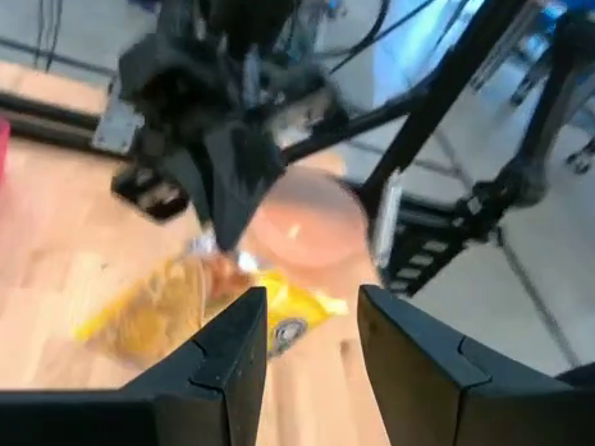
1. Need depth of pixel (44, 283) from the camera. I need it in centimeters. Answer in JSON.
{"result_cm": 42}
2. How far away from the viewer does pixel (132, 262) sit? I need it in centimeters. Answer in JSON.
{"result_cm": 48}
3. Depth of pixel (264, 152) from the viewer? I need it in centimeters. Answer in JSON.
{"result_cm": 27}
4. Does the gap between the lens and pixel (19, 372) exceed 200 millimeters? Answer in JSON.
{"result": true}
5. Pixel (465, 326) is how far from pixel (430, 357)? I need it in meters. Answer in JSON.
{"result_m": 2.05}
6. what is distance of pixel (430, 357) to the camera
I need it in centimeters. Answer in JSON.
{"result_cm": 7}
